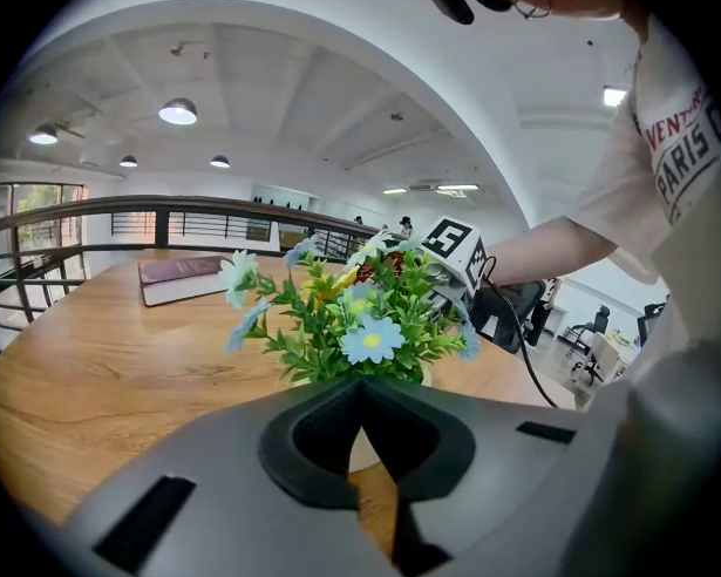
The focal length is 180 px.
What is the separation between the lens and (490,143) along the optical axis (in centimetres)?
128.8

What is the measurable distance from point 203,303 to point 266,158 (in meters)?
6.013

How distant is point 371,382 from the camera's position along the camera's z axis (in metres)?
0.092

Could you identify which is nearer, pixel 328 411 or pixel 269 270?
pixel 328 411

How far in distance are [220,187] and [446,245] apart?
254.02 inches

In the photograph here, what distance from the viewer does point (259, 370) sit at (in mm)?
187

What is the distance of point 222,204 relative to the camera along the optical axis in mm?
602

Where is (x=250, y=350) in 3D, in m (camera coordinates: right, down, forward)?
(-0.150, 0.084, 0.211)

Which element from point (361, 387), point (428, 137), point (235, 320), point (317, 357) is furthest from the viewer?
point (428, 137)

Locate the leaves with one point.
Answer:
(353, 324)

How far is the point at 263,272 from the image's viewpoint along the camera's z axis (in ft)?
1.674

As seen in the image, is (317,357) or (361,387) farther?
(317,357)

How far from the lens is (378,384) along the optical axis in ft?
0.295

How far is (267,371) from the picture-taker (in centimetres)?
18.9

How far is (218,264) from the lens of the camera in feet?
1.155

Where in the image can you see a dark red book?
[181,277]

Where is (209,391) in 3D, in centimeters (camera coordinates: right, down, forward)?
(-15.7, 10.7, 13.5)

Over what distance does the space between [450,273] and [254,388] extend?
259mm

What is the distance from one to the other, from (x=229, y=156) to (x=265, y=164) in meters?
1.106
